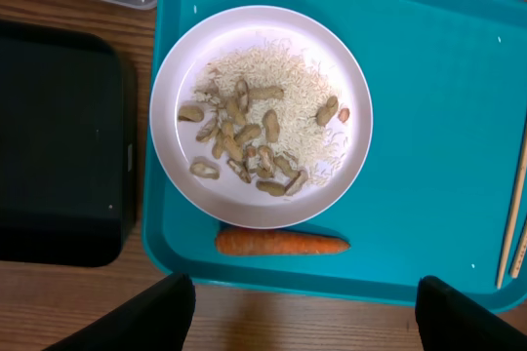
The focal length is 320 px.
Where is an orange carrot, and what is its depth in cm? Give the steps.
Location: (239, 242)
Edges: (216, 240), (347, 249)
Apparent span = sqrt((347 - 216)^2 + (249 - 240)^2) = 131 px
Physical span: about 12.7 cm
Depth = focal length * physical span / apparent span = 320 * 12.7 / 131 = 31.0 cm
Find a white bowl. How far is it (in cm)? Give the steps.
Location: (239, 28)
Edges: (150, 117), (372, 117)
Apparent span = 372 - 150 = 222 px
Physical span: about 18.5 cm
Depth = focal length * physical span / apparent span = 320 * 18.5 / 222 = 26.7 cm
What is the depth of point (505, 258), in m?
0.345
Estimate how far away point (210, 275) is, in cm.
31.4
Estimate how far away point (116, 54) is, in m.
0.243
